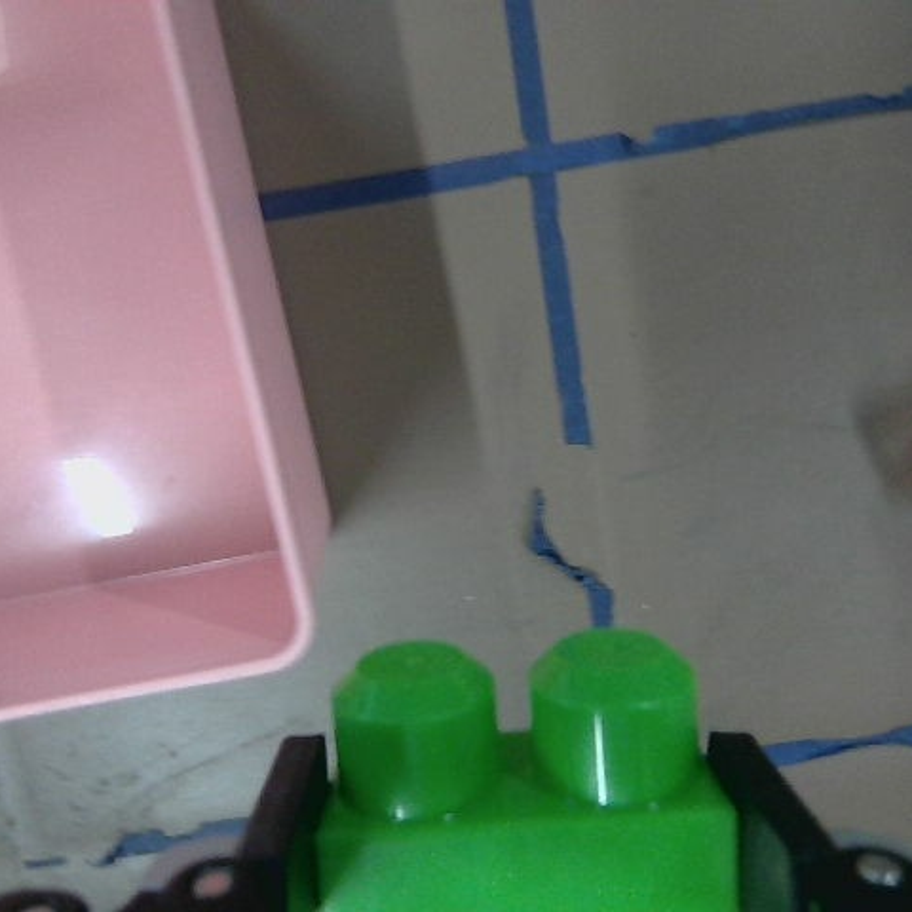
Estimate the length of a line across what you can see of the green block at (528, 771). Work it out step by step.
Actual size ≈ 5.7 cm
Endpoints: (341, 771), (707, 771)
Apparent size = 707 - 341 = 366 px
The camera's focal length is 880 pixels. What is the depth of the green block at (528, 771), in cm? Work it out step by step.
Depth = focal length * actual size / apparent size = 880 * 5.7 / 366 = 13.7 cm
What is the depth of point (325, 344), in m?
0.329
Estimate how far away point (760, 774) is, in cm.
13.4
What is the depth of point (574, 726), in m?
0.132
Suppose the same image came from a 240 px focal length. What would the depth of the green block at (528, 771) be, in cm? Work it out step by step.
Depth = focal length * actual size / apparent size = 240 * 5.7 / 366 = 3.7 cm
